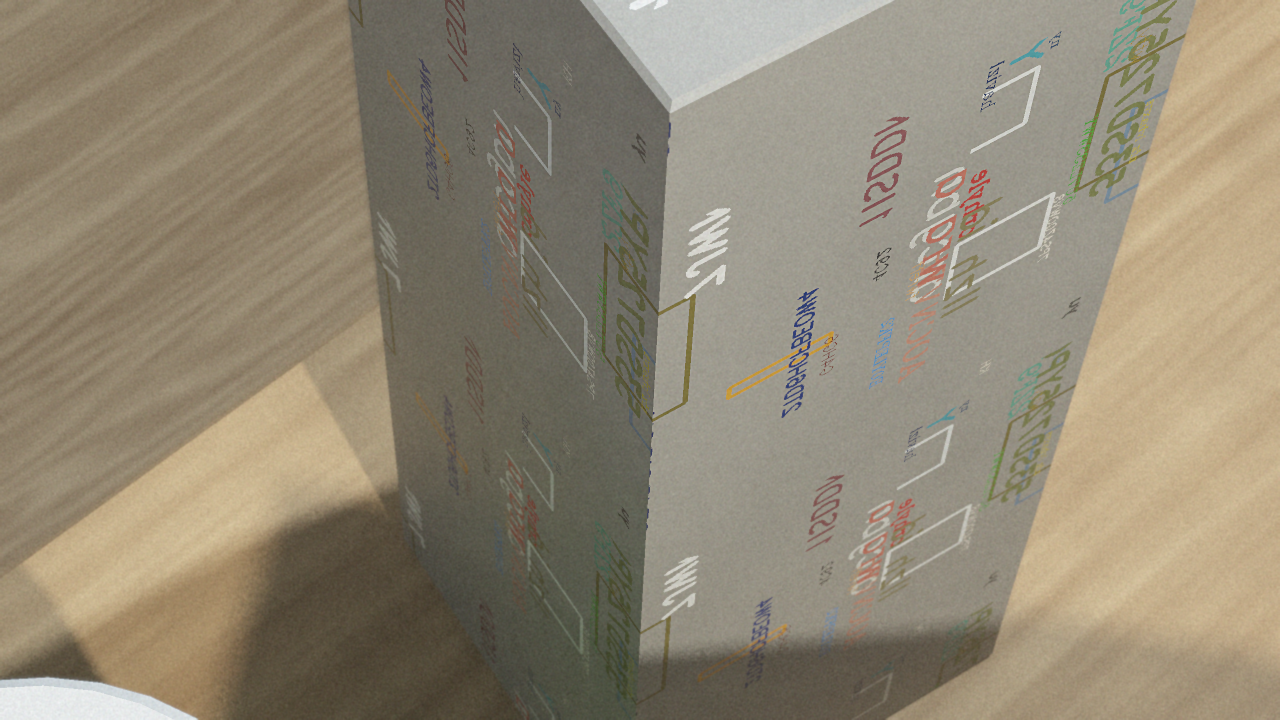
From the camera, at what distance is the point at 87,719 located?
0.33 metres

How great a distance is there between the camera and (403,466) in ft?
1.52

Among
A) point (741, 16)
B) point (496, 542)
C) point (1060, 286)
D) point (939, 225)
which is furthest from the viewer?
point (496, 542)

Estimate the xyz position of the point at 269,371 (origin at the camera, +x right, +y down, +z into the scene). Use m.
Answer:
(-0.165, 0.005, 1.218)

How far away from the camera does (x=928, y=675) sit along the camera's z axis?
1.546 ft

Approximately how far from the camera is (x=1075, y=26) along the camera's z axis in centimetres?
31.5

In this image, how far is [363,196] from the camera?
1.27 meters

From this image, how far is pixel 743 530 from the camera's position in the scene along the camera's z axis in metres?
0.37

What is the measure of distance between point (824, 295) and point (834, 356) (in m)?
0.02

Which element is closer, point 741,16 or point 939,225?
point 741,16

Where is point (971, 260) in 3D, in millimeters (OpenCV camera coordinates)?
(42, -13, 348)

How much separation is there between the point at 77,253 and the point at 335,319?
0.407 feet

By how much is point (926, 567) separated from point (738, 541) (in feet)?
0.20

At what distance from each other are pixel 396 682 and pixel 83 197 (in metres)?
0.82

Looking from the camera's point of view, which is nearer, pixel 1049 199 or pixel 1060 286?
pixel 1049 199

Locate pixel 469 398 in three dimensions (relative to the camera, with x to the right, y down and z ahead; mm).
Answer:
(-25, 6, 403)

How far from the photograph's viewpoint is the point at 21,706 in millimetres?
335

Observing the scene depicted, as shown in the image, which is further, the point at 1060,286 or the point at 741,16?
the point at 1060,286

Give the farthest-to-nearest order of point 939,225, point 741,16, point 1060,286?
point 1060,286, point 939,225, point 741,16

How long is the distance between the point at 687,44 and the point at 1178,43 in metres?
0.08

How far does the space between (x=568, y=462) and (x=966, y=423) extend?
5.9cm

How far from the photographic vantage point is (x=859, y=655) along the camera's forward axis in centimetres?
44.2

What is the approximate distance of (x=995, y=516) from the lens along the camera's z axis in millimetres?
428
